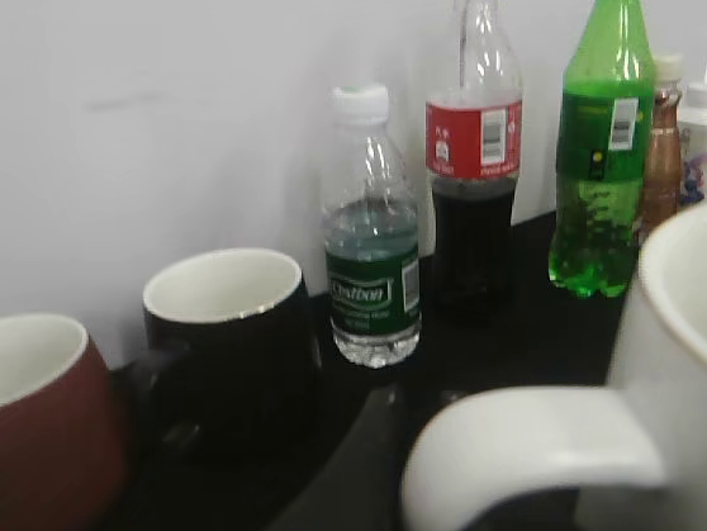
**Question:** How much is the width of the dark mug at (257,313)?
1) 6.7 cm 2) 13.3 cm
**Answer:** 1)

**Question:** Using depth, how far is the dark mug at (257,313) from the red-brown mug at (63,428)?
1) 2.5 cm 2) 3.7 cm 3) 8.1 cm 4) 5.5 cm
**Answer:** 3)

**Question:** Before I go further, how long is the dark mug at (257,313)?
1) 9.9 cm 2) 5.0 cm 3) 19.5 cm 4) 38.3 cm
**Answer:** 1)

